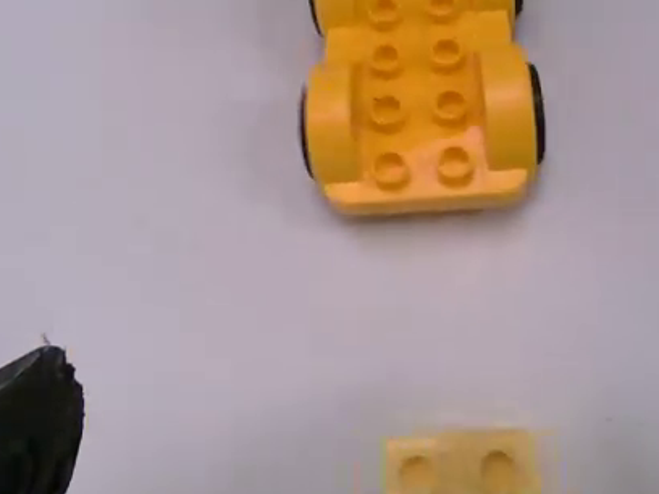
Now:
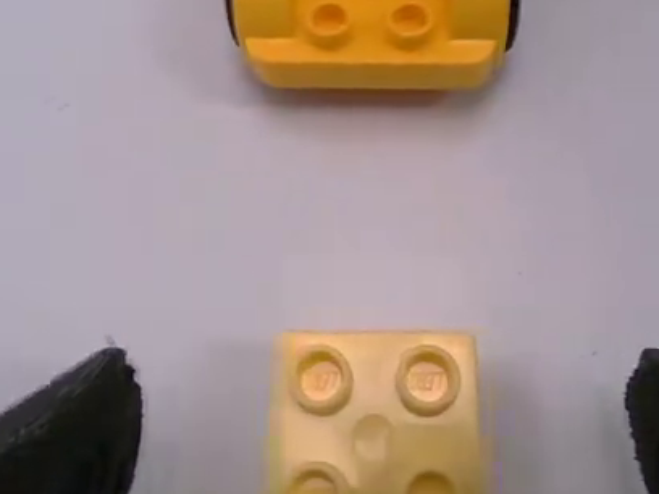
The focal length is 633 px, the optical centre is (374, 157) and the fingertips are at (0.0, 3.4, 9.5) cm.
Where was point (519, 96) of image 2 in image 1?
[555, 202]
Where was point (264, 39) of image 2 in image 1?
[338, 184]
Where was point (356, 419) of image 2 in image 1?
out of view
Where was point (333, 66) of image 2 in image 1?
[396, 203]
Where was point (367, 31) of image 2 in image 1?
[421, 172]
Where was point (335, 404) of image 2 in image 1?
out of view
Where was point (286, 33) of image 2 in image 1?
[355, 177]
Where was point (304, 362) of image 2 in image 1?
[403, 466]
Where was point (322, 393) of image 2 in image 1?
[419, 489]
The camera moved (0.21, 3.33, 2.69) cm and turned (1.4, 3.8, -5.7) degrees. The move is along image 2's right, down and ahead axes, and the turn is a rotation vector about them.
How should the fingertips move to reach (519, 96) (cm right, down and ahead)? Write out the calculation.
Match in image 1: (555, 202)
Lens distortion: small
With the camera's turn undone = (555, 202) rotated by (-1.4, -3.8, 5.7) degrees = (505, 232)
Shift in y = 232 - 96 = 136 px
Pixels from centre = 232 - 157 = 75 px
Depth = (focal length · move down - pixels from centre · move ahead) / shift = (633 · 3.33 - 75 · 2.69) / 136 = (2107.89 - 201.75) / 136 = 1906.14 / 136 = 14.0 cm
Right of the camera = (x - centre x) · depth / focal length = (519 - 374) · 14.0 / 633 = 3.2 cm
Down from the camera = (y - centre y) · depth / focal length = (96 - 157) · 14.0 / 633 = -1.3 cm
From the fingertips = (right, down, depth) - fingertips = (3.2, -1.3, 14.0) - (0.0, 3.4, 9.5) = (3.2, -4.7, 4.5) cm
Between the fingers? no
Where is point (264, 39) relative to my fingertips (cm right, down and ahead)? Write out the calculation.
Match in image 1: (338, 184)
Lens distortion: small
With the camera's turn undone = (338, 184) rotated by (-1.4, -3.8, 5.7) degrees = (292, 194)
Shift in y = 194 - 39 = 155 px
Pixels from centre = 194 - 157 = 37 px
Depth = (focal length · move down - pixels from centre · move ahead) / shift = (633 · 3.33 - 37 · 2.69) / 155 = (2107.89 - 99.53) / 155 = 2008.36 / 155 = 13.0 cm
Right of the camera = (x - centre x) · depth / focal length = (264 - 374) · 13.0 / 633 = -2.3 cm
Down from the camera = (y - centre y) · depth / focal length = (39 - 157) · 13.0 / 633 = -2.4 cm
From the fingertips = (right, down, depth) - fingertips = (-2.3, -2.4, 13.0) - (0.0, 3.4, 9.5) = (-2.3, -5.8, 3.5) cm
Between the fingers? no
